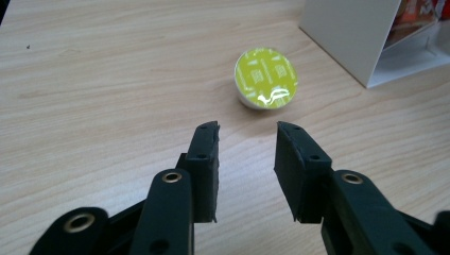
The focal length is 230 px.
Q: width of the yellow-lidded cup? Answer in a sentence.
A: Side to side, the width of the yellow-lidded cup is about 50 mm.
